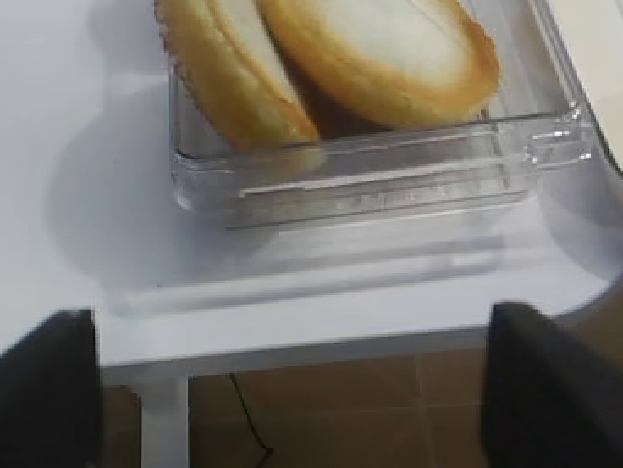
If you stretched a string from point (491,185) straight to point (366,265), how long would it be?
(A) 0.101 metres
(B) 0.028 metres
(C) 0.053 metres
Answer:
C
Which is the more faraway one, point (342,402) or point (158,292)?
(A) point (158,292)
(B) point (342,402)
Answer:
B
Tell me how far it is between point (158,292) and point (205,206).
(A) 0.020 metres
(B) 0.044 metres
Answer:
B
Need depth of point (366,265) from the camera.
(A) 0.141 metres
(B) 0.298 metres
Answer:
B
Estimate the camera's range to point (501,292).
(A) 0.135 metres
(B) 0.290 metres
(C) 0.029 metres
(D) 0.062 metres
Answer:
B
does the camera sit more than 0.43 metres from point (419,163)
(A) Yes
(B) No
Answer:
B
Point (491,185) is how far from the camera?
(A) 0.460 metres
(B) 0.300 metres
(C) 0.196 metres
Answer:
B
